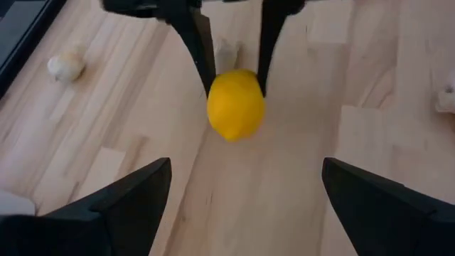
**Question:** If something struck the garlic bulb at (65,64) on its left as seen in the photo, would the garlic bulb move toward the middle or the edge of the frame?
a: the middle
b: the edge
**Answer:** a: the middle

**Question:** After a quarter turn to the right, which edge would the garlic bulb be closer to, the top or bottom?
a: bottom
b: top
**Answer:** b: top

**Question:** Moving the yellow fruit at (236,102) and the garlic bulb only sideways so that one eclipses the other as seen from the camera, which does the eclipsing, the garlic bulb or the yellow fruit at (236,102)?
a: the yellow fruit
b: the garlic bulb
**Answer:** a: the yellow fruit

